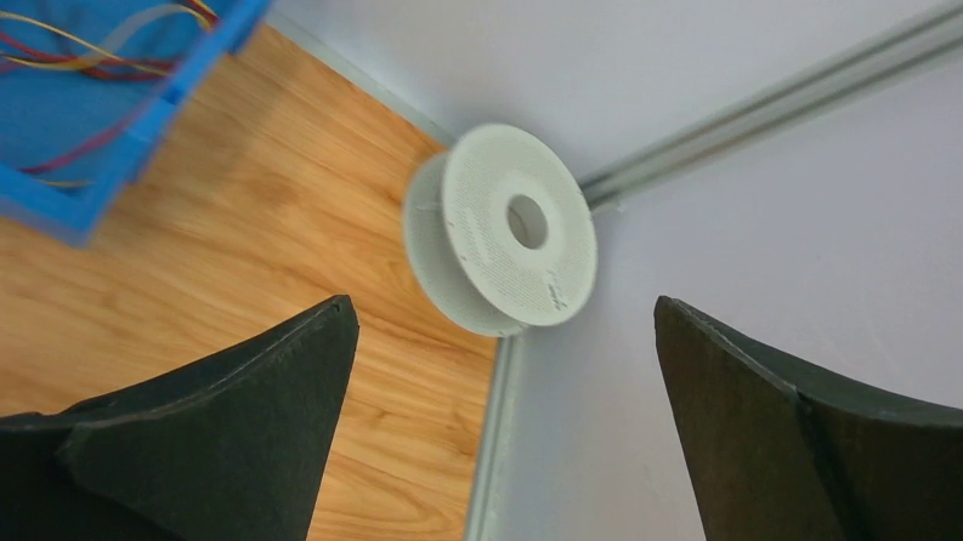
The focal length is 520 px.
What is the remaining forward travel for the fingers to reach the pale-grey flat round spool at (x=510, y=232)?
About 23.6 centimeters.
